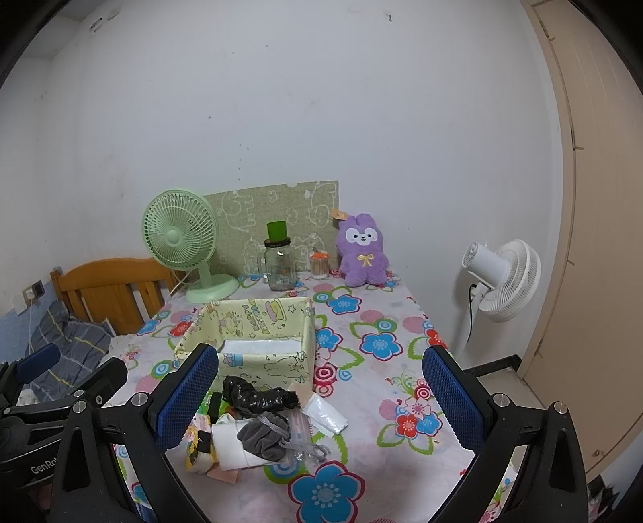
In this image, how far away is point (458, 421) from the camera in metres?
0.069

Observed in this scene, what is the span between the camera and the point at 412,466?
0.216 m

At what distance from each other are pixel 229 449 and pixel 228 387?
0.086 m

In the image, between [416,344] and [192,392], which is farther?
[416,344]

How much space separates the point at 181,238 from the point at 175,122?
445mm

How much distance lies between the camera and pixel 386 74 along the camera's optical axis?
1.873 feet

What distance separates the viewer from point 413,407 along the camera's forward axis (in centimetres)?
30.1

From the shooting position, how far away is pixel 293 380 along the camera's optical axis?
0.314 meters

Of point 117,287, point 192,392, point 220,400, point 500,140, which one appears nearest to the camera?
point 192,392

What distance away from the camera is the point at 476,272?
0.668m

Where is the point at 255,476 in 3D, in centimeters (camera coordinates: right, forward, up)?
(-7.7, 21.9, -24.2)

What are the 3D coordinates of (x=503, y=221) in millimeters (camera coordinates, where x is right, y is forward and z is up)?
(727, 764, 212)

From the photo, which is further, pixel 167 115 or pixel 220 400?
pixel 167 115

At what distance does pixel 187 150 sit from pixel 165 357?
24.65 inches

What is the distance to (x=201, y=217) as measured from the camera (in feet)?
1.752

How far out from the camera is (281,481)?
21.4cm

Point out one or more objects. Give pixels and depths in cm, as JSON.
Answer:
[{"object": "pale yellow cartoon-print fabric box", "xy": [257, 356], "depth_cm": 29.5}, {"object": "grey scrunchie", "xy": [265, 437], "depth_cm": 22.9}, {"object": "white floor fan", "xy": [502, 282], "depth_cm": 62.9}, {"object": "white roll", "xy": [231, 447], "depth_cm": 22.9}, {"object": "crumpled black bag", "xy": [257, 396], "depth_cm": 27.1}, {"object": "cartoon-print tissue pack", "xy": [197, 443], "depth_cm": 21.6}]

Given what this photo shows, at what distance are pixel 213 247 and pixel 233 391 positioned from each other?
412mm
